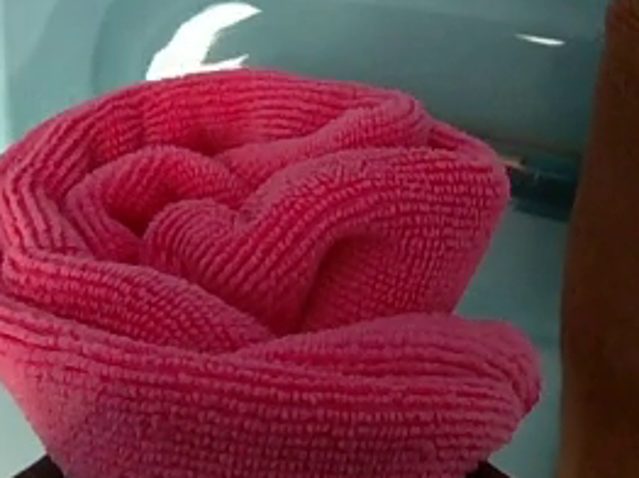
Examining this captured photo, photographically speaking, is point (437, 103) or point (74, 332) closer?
point (74, 332)

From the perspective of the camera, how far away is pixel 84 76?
0.279 metres

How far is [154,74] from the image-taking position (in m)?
0.273

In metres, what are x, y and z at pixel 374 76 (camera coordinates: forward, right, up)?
(0.256, 0.014, 0.042)

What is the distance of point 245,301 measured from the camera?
0.342 feet

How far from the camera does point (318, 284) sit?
0.359 ft

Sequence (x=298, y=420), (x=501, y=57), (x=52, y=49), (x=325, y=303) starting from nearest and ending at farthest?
(x=298, y=420) → (x=325, y=303) → (x=501, y=57) → (x=52, y=49)

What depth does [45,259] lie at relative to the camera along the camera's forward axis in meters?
0.099

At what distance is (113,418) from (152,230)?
26 mm

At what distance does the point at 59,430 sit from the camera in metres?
0.094

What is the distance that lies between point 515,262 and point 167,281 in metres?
0.175

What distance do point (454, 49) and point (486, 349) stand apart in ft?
0.525

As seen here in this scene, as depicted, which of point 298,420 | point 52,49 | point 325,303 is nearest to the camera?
point 298,420

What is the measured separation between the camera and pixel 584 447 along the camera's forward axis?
221 mm

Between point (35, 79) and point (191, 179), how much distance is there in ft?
0.609

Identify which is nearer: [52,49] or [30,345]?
[30,345]

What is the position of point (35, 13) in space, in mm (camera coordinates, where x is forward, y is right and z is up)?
(276, -82, 65)

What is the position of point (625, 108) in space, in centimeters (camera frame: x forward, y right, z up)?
(19.4, 6.0, 2.6)

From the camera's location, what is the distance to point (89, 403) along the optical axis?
0.298ft

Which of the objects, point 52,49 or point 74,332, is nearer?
point 74,332

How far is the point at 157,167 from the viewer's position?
115mm

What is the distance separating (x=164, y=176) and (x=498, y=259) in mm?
161
